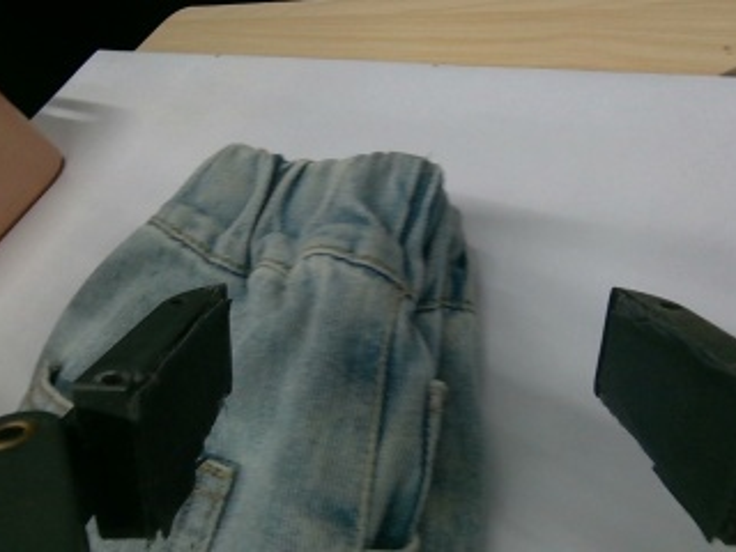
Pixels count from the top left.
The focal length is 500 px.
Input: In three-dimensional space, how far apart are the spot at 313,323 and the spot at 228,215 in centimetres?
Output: Roughly 6.6 centimeters.
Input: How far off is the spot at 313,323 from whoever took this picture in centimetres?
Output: Roughly 13.2 centimeters.
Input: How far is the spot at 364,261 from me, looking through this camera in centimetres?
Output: Roughly 13.5 centimeters.
